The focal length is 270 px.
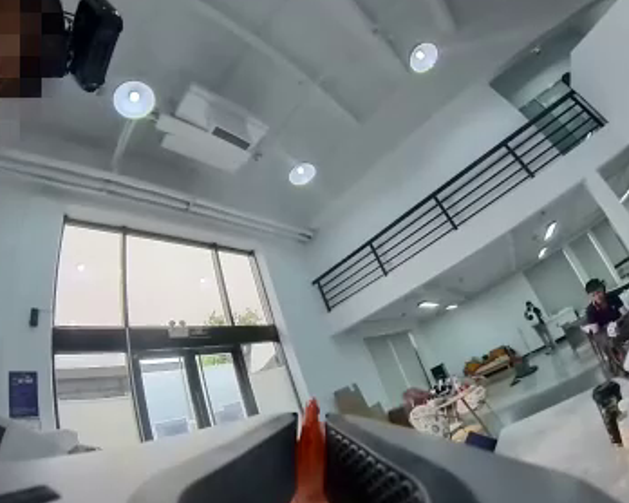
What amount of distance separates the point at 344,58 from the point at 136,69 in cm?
345.3

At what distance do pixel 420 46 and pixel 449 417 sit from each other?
16.398 ft

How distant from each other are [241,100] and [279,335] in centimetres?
425.6

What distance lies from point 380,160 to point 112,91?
494.6 cm

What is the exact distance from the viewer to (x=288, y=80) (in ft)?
14.703

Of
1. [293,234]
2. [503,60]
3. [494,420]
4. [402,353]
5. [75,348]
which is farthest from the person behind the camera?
[402,353]

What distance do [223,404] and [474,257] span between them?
458.3cm

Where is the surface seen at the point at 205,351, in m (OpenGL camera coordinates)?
(-1.618, -1.447, -3.664)

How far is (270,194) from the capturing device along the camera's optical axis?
6.397 m

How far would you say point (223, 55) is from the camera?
3.767 metres

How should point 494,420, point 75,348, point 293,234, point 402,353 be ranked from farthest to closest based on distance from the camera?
point 402,353, point 293,234, point 494,420, point 75,348

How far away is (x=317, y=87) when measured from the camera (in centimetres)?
464.8

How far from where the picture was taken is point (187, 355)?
3423 millimetres

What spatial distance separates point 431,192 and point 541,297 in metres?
5.715

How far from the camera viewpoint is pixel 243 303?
4.759 metres

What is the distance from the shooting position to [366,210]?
18.550 ft

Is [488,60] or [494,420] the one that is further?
[488,60]

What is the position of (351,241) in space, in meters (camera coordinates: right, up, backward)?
(0.783, 0.218, -5.755)

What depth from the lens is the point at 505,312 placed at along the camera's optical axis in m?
7.126

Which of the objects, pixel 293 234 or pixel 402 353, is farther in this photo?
pixel 402 353

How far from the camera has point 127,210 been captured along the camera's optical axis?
146.06 inches

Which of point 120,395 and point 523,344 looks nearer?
point 120,395

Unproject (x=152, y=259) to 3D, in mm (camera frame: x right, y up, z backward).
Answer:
(-2534, -82, -3923)
